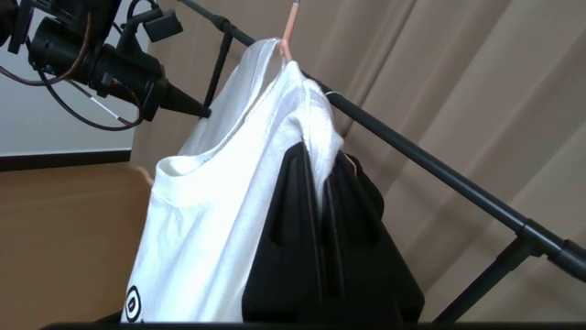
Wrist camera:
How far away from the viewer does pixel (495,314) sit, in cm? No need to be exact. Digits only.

62

